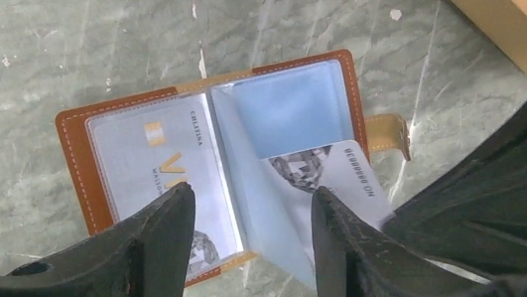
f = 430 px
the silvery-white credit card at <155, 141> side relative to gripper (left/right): left
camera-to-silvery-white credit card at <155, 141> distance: 21.5 centimeters
